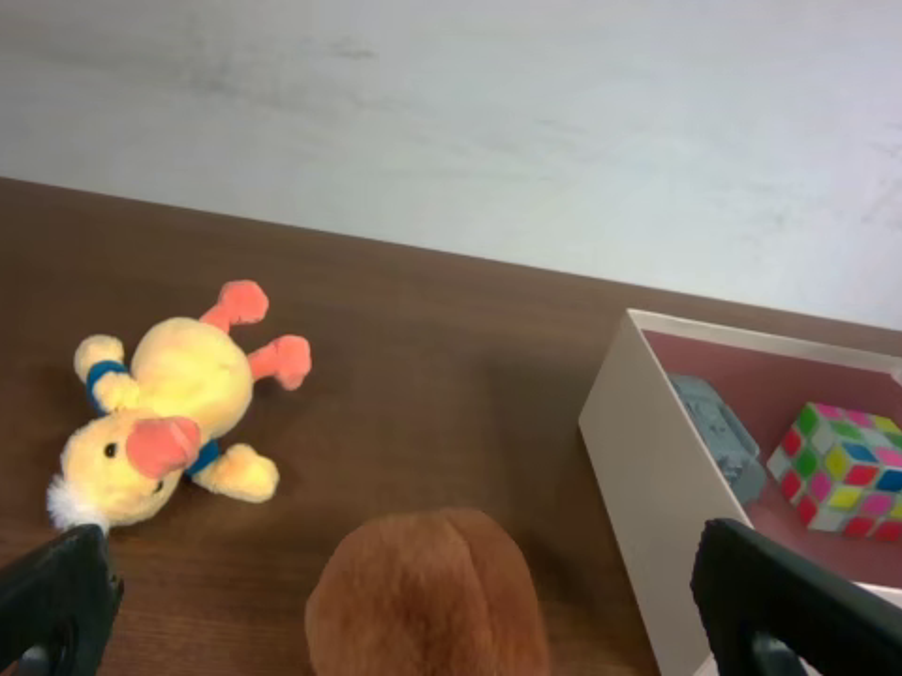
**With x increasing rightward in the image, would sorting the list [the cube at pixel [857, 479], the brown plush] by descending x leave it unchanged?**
yes

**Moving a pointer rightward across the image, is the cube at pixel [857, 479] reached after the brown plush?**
yes

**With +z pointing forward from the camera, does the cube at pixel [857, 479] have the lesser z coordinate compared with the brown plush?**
no

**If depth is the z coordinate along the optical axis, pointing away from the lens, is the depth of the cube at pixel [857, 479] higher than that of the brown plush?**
yes

